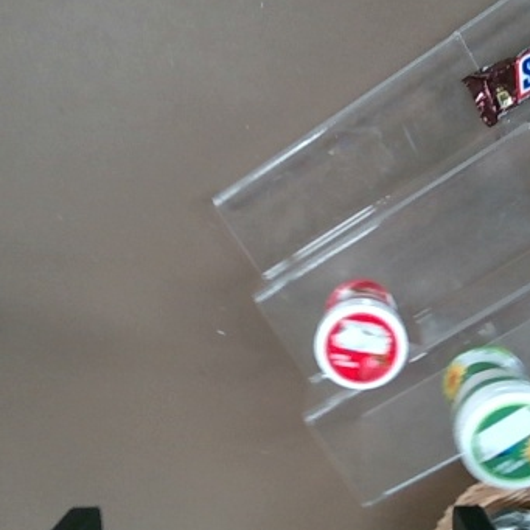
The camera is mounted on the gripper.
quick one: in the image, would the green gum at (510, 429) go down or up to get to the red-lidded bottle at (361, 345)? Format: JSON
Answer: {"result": "up"}
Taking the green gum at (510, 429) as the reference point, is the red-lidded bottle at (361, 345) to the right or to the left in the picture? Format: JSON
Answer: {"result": "left"}
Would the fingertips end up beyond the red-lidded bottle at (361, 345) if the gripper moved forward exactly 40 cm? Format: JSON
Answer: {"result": true}
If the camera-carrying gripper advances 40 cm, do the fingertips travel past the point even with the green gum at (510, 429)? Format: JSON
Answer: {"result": true}
